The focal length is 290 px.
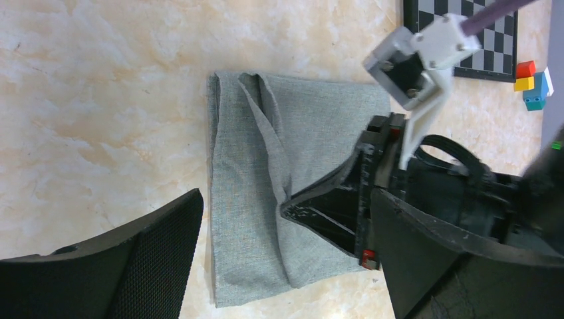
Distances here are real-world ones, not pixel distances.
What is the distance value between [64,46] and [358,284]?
42.1 cm

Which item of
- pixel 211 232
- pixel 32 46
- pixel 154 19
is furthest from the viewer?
pixel 211 232

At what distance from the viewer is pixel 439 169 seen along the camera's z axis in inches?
7.42

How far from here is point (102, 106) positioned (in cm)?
23.9

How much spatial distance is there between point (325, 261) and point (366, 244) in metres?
0.179

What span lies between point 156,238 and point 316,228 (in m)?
0.170

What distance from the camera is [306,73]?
1.113 feet

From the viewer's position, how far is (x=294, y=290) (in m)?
0.347

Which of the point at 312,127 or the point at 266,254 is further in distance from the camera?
the point at 312,127

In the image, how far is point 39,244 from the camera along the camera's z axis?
0.223m

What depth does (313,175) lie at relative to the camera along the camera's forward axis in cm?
34.9

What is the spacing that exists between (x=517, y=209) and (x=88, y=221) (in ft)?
1.012

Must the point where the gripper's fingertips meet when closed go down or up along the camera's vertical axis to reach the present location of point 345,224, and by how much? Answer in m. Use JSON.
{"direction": "down", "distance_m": 0.032}

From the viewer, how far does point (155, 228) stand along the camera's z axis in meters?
0.095

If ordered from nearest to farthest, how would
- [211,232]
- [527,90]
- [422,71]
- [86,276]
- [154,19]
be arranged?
[86,276] < [422,71] < [154,19] < [211,232] < [527,90]

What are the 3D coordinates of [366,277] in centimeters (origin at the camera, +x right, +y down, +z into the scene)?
(11.4, 16.8, 40.8)

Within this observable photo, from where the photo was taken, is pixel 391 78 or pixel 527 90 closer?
pixel 391 78

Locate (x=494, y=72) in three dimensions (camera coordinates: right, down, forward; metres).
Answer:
(0.380, -0.160, 0.519)

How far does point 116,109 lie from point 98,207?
0.277 feet

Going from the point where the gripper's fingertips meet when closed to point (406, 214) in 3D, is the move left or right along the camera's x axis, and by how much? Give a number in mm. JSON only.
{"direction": "right", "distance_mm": 45}

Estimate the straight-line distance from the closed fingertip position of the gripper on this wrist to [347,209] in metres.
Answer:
0.084

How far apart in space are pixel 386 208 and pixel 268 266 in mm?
233

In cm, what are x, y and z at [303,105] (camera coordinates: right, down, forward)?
(2.0, -6.4, 33.8)

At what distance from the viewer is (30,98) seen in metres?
0.216

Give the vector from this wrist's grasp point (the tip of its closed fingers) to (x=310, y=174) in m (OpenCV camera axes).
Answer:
(0.029, -0.001, 0.198)

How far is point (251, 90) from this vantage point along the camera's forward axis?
0.982 feet

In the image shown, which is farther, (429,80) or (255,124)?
(255,124)
